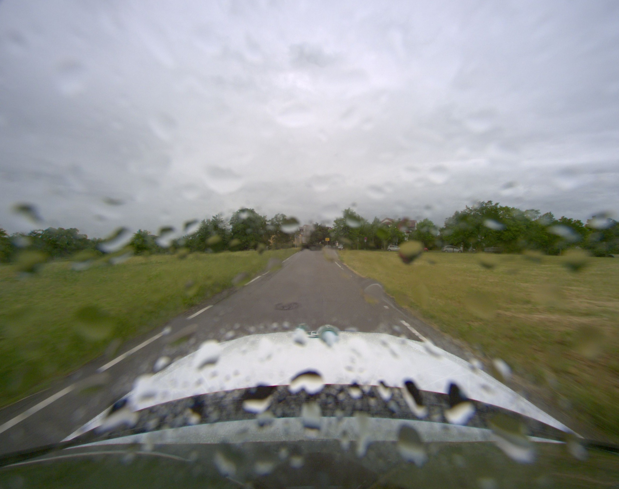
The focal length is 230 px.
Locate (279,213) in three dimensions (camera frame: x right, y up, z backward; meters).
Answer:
(-9.07, 7.64, -60.97)

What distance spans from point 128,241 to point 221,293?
64.1 meters

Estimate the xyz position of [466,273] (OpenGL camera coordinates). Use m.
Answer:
(7.21, -1.41, -10.93)

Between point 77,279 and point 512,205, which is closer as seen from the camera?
point 77,279

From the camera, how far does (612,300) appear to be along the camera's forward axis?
584 cm

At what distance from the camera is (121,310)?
14.4 ft

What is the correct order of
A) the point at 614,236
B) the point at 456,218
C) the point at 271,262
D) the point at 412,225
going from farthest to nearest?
the point at 412,225 > the point at 456,218 > the point at 614,236 > the point at 271,262

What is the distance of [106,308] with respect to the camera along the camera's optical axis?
463 centimetres

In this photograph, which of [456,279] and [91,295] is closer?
[91,295]

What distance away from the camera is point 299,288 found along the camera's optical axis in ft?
26.8

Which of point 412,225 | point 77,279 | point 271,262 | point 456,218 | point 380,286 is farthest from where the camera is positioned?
point 412,225

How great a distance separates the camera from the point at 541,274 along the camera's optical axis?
10.9 meters

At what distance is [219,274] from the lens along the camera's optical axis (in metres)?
8.52

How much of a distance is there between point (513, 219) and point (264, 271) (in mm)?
52097

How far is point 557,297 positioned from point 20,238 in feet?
222

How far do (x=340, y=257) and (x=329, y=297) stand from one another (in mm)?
16726

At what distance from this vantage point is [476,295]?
628cm

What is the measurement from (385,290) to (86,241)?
64.9 m

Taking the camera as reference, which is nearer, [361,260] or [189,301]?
[189,301]

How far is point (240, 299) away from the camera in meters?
6.84

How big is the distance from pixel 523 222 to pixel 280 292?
5309 centimetres

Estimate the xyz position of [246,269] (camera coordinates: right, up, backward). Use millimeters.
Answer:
(-3201, -1216, -10945)

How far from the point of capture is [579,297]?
20.3 ft
